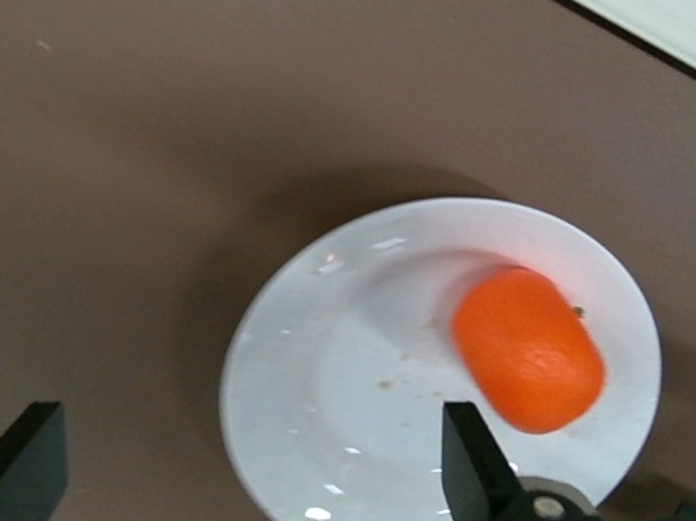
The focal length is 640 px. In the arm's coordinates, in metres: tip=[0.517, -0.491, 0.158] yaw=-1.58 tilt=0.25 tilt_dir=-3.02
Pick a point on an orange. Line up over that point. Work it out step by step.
Orange: at (530, 355)
Spot straight below the gripper: (262, 188)
Offset right in the image ≈ 0.117 m
Offset up in the image ≈ -0.059 m
Image right, in the arm's axes = (cos(yaw), sin(yaw)) = (cos(-1.58), sin(-1.58)) = (-0.009, -1.000)
Image up, in the arm's axes = (-sin(yaw), cos(yaw)) = (1.000, -0.009)
Move = offset right × image right + offset up × image up = 0.117 × (-0.009, -1.000) + (-0.059) × (1.000, -0.009) = (-0.060, -0.116) m
Target = tip + move = (0.517, -0.491) + (-0.060, -0.116) = (0.457, -0.607) m
Distance to move = √((-0.060)² + (-0.116)²) = 0.131 m
Lined up before the move (within 0.02 m)? 0.131 ≥ 0.02, so no
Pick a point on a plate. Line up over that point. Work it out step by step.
Plate: at (343, 365)
Spot straight below the gripper: (262, 188)
Offset right in the image ≈ 0.039 m
Offset up in the image ≈ -0.093 m
Image right, in the arm's axes = (cos(yaw), sin(yaw)) = (cos(-1.58), sin(-1.58)) = (-0.009, -1.000)
Image up, in the arm's axes = (-sin(yaw), cos(yaw)) = (1.000, -0.009)
Move = offset right × image right + offset up × image up = 0.039 × (-0.009, -1.000) + (-0.093) × (1.000, -0.009) = (-0.093, -0.038) m
Target = tip + move = (0.517, -0.491) + (-0.093, -0.038) = (0.424, -0.529) m
Distance to move = √((-0.093)² + (-0.038)²) = 0.100 m
Lined up before the move (within 0.02 m)? 0.100 ≥ 0.02, so no
